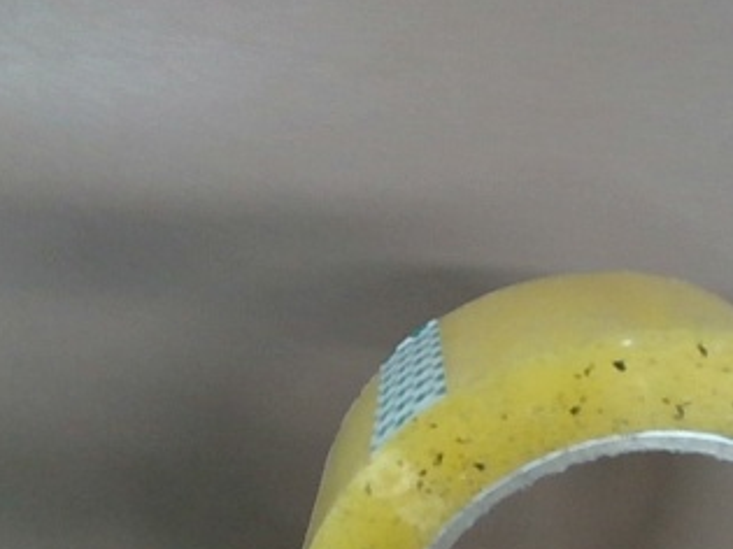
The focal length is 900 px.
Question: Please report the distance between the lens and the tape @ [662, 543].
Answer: ~261 mm

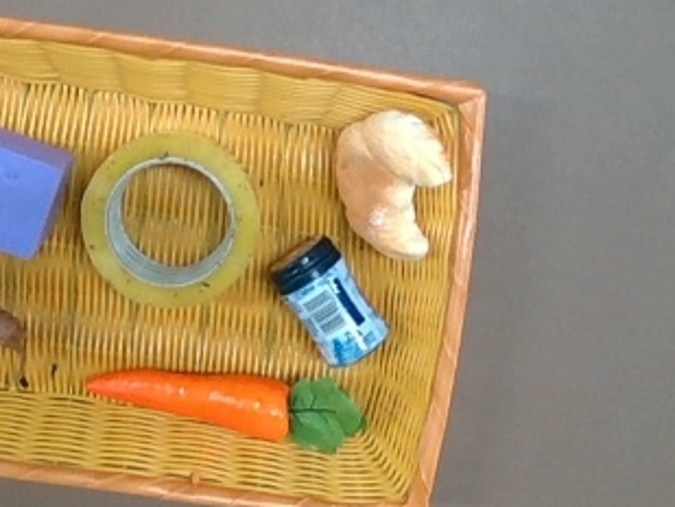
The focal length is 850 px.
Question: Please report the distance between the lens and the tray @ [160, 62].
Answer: ~499 mm

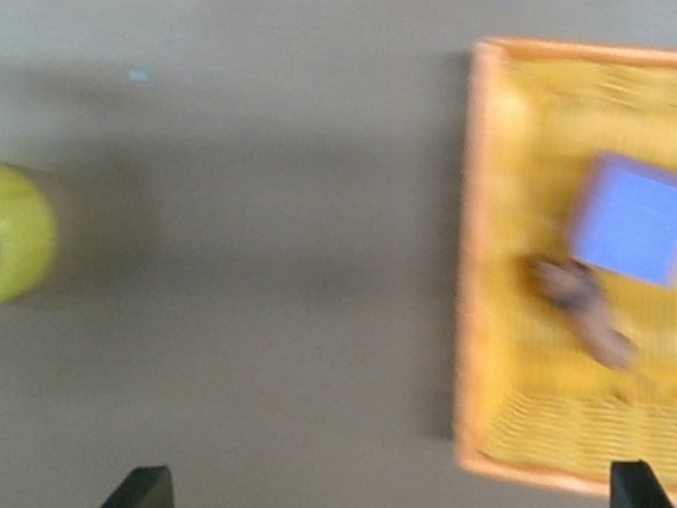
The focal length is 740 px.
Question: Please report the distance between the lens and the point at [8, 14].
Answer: ~573 mm

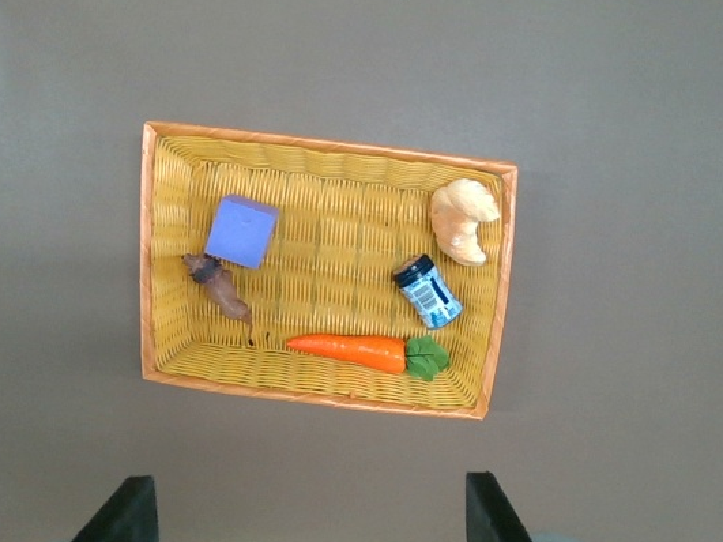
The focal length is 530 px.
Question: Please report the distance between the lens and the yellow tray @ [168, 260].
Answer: ~588 mm

